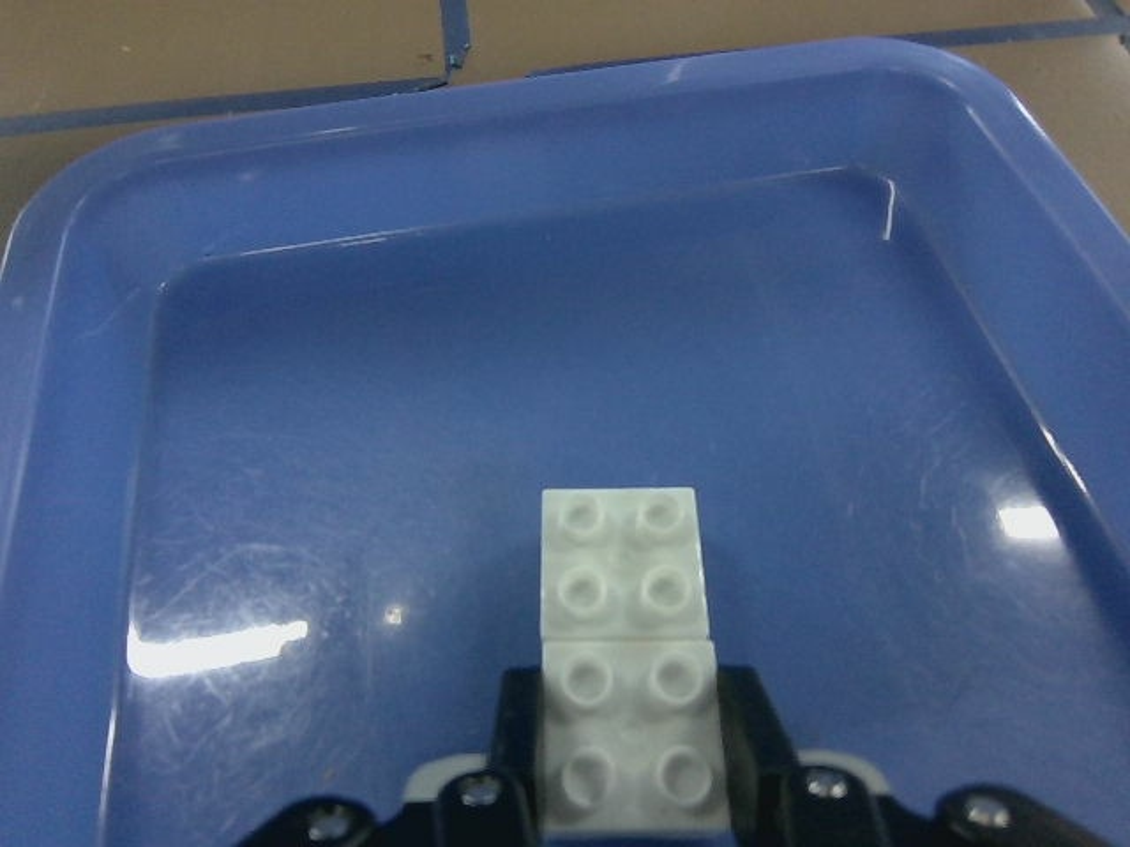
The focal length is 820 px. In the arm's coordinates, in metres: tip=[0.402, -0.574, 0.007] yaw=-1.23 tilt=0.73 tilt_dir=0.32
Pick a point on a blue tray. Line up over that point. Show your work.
Blue tray: at (809, 286)
Spot straight below the gripper: (629, 721)
Offset right in the picture ≈ 0.055 m
Offset up in the picture ≈ 0.113 m
Picture right, in the arm's axes = (cos(yaw), sin(yaw)) = (cos(-1.23), sin(-1.23)) = (0.334, -0.942)
Picture up, in the arm's axes = (-sin(yaw), cos(yaw)) = (0.942, 0.334)
Move = offset right · picture right + offset up · picture up = 0.055 · (0.334, -0.942) + 0.113 · (0.942, 0.334) = (0.125, -0.014) m
Goal = tip + move = (0.402, -0.574) + (0.125, -0.014) = (0.527, -0.588) m
Distance to move = √(0.125² + (-0.014)²) = 0.126 m
Lined up to begin with (within 0.02 m)? 0.126 ≥ 0.02, so no
